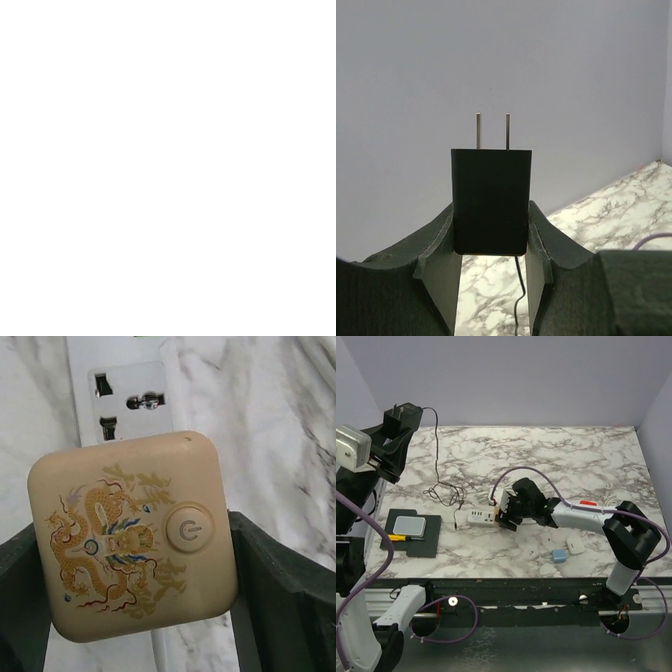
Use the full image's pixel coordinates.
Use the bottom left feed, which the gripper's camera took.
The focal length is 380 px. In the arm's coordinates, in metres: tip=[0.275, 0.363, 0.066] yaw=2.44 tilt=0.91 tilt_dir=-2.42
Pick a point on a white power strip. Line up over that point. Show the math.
White power strip: at (124, 345)
Where the gripper would land: (149, 521)
Error right in the picture ≈ -0.005 m
Error up in the picture ≈ 0.088 m
Picture right, in the arm's axes = (cos(yaw), sin(yaw)) = (cos(2.44), sin(2.44)) = (-0.764, 0.645)
Picture up, in the arm's axes = (-sin(yaw), cos(yaw)) = (-0.645, -0.764)
Move = error right · picture right + error up · picture up = -0.005 · (-0.764, 0.645) + 0.088 · (-0.645, -0.764) = (-0.053, -0.070) m
Target = tip + move = (0.275, 0.363) + (-0.053, -0.070) = (0.222, 0.293) m
Distance to move = √((-0.053)² + (-0.070)²) = 0.088 m
Lined up before moving (within 0.02 m)? 0.088 ≥ 0.02, so no
